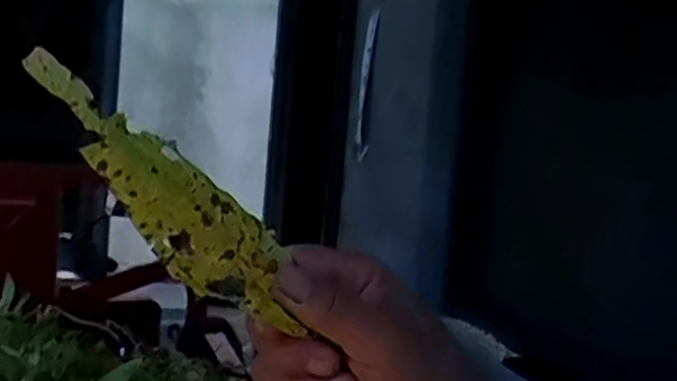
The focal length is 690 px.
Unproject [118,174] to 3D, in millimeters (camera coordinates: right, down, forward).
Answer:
(-77, -6, 242)

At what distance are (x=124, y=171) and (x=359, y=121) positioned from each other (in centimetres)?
213.4

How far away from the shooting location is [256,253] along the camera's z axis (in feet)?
0.937

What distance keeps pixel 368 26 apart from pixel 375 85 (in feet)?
0.819

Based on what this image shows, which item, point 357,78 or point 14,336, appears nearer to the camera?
point 14,336

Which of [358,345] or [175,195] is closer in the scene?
[175,195]

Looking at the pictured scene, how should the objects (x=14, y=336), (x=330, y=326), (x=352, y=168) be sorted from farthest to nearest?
(x=352, y=168)
(x=14, y=336)
(x=330, y=326)

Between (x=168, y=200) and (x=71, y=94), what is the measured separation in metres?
0.050

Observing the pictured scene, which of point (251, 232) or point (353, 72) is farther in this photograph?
point (353, 72)

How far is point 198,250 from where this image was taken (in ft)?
0.852

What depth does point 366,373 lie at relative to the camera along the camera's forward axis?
290mm

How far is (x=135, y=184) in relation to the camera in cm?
24.5

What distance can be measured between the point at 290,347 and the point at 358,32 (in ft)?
7.299

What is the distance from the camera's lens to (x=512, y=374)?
4.700 ft

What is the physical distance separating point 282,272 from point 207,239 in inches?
1.48

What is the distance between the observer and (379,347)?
0.972ft

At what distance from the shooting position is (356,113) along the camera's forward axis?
7.812 ft

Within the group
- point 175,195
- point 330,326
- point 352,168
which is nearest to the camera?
point 175,195

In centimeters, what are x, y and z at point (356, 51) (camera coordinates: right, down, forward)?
(6.2, -48.9, 241.5)

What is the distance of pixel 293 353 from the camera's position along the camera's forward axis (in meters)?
0.290

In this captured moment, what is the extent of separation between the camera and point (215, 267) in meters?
0.262

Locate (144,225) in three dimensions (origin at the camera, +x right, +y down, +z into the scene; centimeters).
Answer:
(-7.1, 1.3, 25.1)

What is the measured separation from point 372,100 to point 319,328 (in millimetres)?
2001
